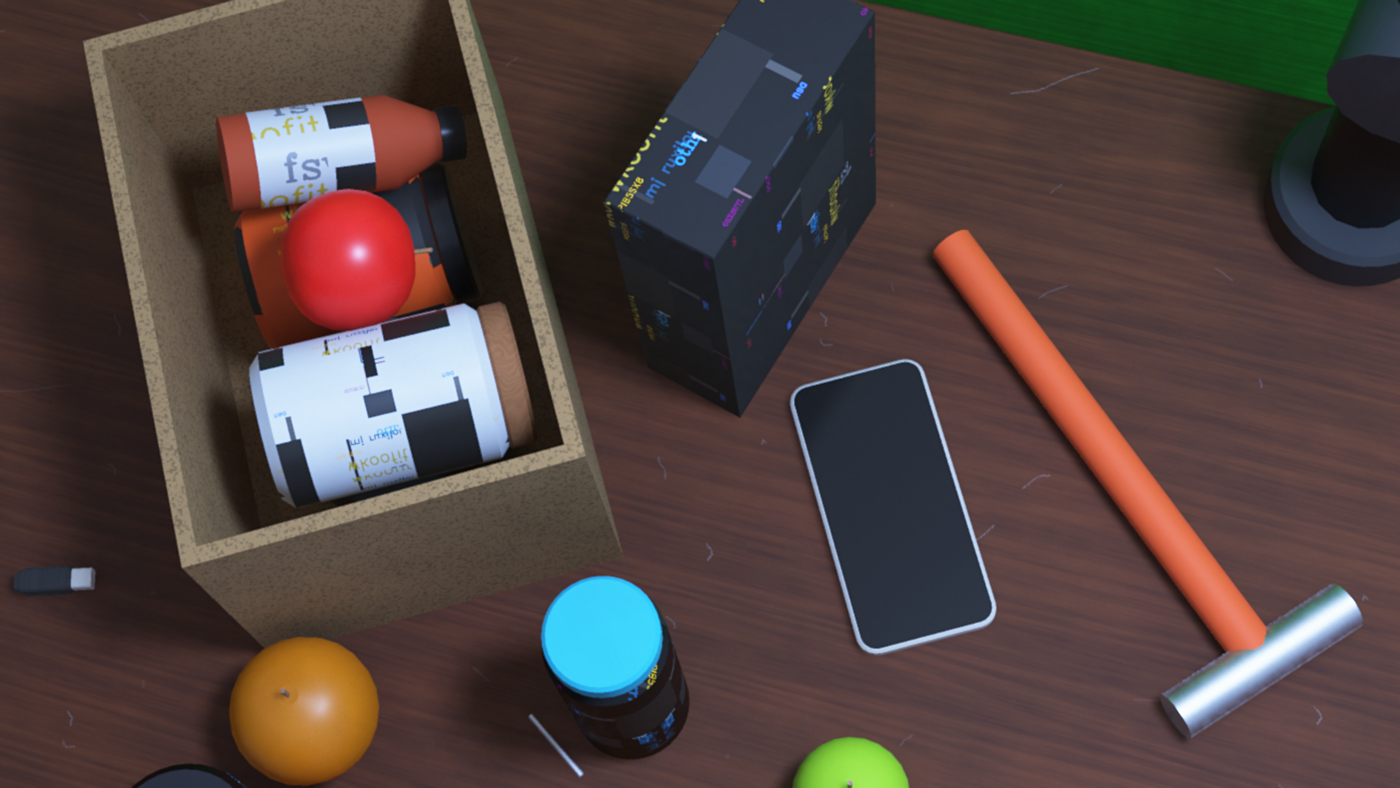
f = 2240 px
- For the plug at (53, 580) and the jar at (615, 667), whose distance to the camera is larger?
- the plug
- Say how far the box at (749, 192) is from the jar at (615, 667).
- 23.4 cm
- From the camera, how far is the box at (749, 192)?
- 106.6 cm
